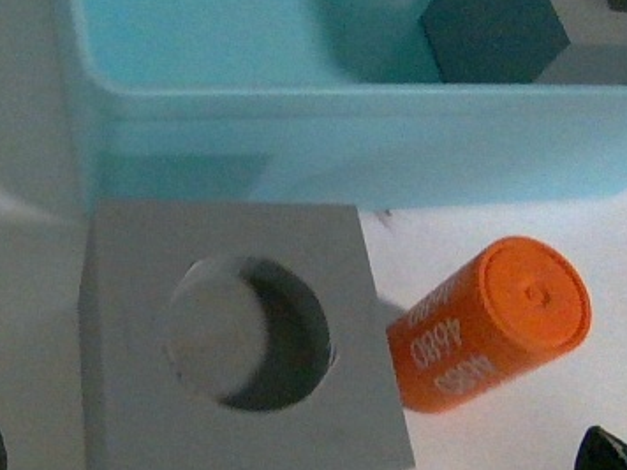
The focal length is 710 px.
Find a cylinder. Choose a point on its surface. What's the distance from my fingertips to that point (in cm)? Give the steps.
Where the fingertips would meet: at (274, 435), depth ≈ 10.2 cm
Cylinder: at (513, 310), depth ≈ 23.8 cm
Ahead = object depth - fingertip depth = 23.8 - 10.2 = 13.6 cm
Right of the fingertips ≈ 9.3 cm
Down from the fingertips ≈ -1.3 cm
Total distance = √(ahead² + right² + down²) = √(13.6² + 9.3² + (-1.3)²) = 16.5 cm
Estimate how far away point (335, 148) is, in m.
0.27
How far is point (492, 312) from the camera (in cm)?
23.6
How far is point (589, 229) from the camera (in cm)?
37.2
